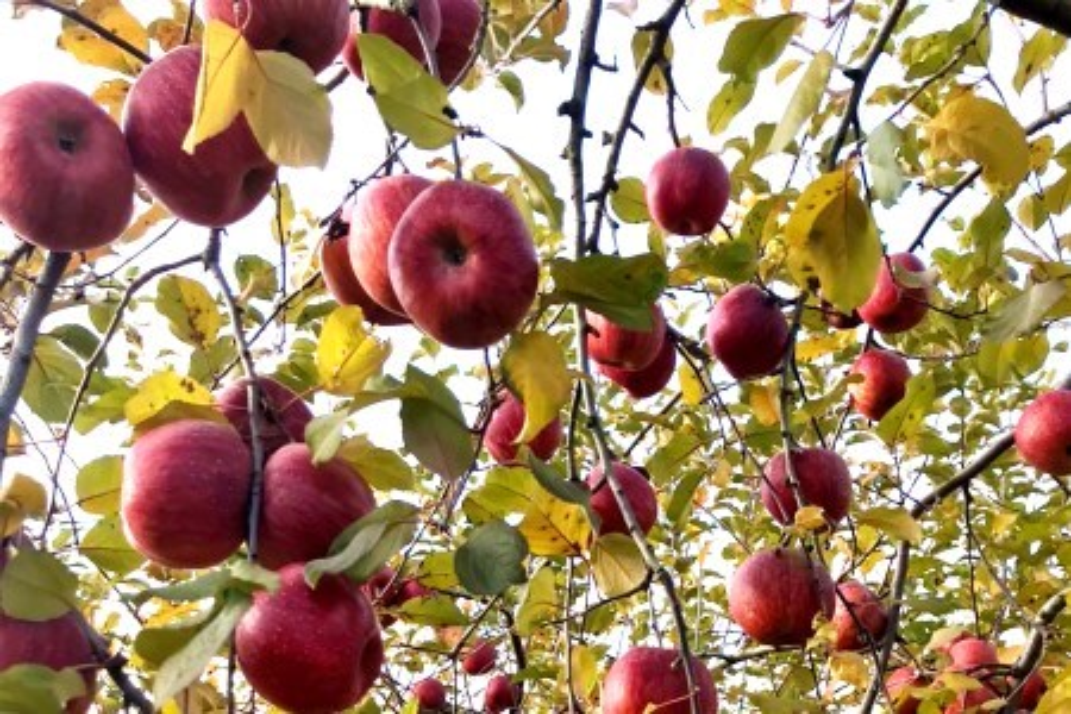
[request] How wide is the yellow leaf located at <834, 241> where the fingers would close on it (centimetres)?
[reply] 4.6 cm.
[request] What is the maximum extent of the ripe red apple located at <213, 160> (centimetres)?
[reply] 8.7 cm.
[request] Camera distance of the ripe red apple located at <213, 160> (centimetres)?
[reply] 88.5 cm.
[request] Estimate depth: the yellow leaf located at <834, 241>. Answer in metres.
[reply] 0.936 m.
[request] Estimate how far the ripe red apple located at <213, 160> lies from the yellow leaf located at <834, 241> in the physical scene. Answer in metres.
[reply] 0.321 m.
